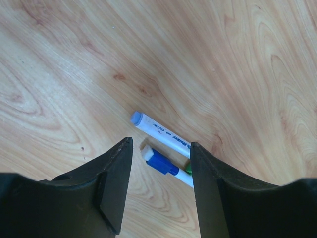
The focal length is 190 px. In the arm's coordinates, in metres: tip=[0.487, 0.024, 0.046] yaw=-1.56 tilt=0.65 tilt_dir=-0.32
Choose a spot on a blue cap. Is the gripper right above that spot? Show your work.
Blue cap: at (162, 163)
Spot straight below the gripper: (156, 136)
Gap right in the image ≈ 0.006 m
Gap up in the image ≈ -0.026 m
Image right, in the arm's axes = (cos(yaw), sin(yaw)) = (cos(-1.56), sin(-1.56)) = (0.011, -1.000)
Image up, in the arm's axes = (-sin(yaw), cos(yaw)) = (1.000, 0.011)
Move = gap right × image right + gap up × image up = 0.006 × (0.011, -1.000) + (-0.026) × (1.000, 0.011) = (-0.026, -0.006) m
Goal = tip + move = (0.487, 0.024) + (-0.026, -0.006) = (0.461, 0.018) m
Distance to move = √((-0.026)² + (-0.006)²) = 0.027 m
Lined up (within 0.02 m)? 0.027 ≥ 0.02, so no
